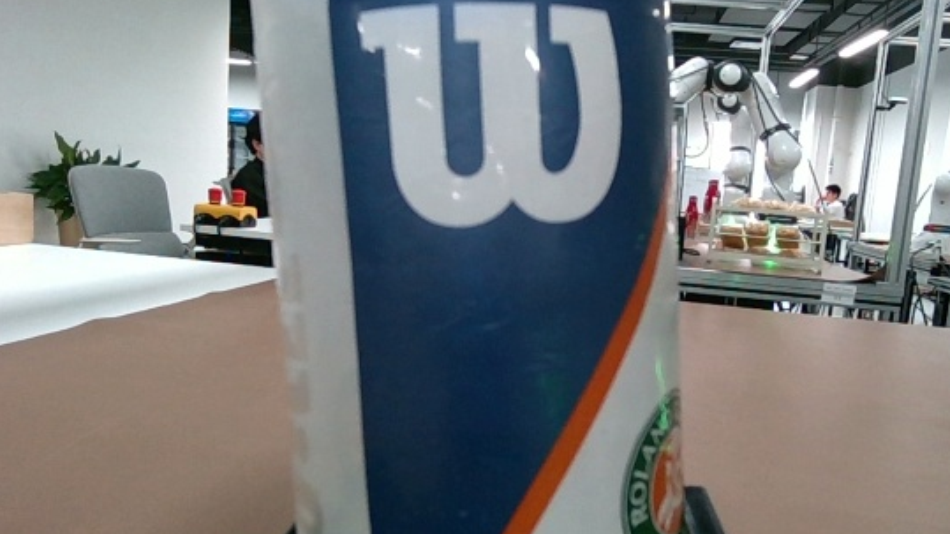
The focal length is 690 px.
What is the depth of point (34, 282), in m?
0.894
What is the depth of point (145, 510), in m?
0.340
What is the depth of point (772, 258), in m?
1.922
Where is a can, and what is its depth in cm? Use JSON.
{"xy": [460, 14], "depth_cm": 8.1}
